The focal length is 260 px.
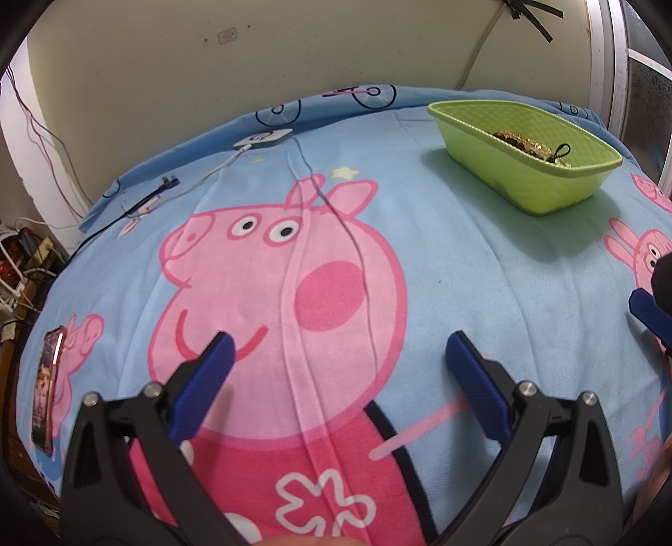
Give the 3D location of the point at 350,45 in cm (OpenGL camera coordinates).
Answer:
(1.9, 34.8, -30.0)

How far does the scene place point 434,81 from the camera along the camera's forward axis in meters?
0.34

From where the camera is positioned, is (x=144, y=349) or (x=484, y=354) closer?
(x=484, y=354)

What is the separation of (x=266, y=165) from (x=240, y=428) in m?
0.28

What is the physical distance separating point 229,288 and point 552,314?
203mm

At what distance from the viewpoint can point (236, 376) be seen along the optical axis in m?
0.12

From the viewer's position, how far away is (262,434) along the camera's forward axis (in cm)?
10.0

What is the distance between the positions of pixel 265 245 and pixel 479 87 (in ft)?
1.50

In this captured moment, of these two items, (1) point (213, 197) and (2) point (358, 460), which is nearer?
(2) point (358, 460)

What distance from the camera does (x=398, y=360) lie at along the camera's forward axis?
114 millimetres

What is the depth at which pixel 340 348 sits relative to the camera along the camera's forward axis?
124 millimetres

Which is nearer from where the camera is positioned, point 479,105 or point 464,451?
point 464,451

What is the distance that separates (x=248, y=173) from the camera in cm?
29.2

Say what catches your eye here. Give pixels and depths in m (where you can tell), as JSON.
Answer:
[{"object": "small white charger", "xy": [263, 137], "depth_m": 0.357}, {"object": "bedsheet", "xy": [462, 261], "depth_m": 0.144}, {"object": "phone", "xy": [46, 391]}, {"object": "thin cable", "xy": [227, 163]}]

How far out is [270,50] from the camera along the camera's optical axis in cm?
29.6

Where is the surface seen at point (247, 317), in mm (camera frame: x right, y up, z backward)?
(-55, -31, -148)

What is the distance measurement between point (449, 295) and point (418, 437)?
7.5cm

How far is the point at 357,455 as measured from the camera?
87mm
